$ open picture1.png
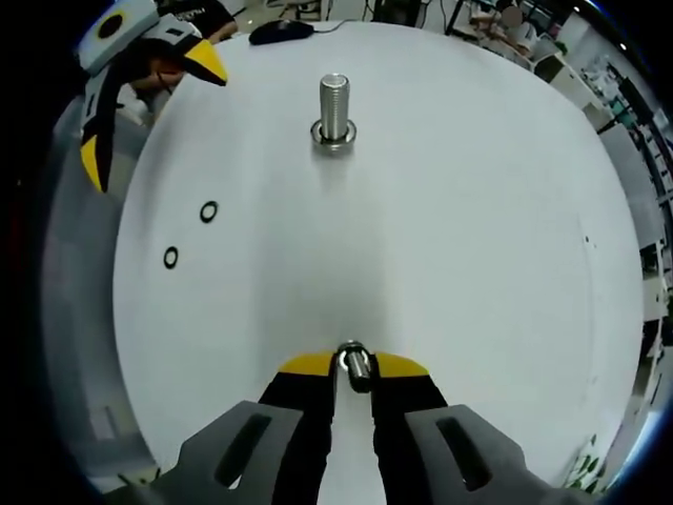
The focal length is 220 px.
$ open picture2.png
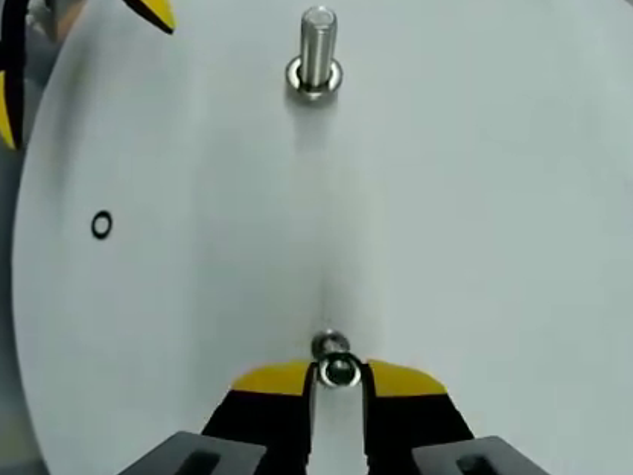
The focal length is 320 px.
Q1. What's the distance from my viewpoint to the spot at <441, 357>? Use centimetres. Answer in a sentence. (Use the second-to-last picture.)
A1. That's 13.7 cm.

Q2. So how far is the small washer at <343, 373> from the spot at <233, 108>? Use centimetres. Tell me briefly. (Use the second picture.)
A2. Close to 17.0 cm.

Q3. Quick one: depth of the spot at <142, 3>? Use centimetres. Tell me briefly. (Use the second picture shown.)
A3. About 12.3 cm.

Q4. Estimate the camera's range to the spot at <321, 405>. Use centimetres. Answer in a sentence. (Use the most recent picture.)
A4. It's about 16.7 cm away.

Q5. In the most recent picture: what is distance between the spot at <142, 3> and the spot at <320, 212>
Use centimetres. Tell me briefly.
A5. approx 16.2 cm

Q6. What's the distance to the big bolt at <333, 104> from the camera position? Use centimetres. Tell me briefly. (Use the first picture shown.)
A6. 11.8 cm.

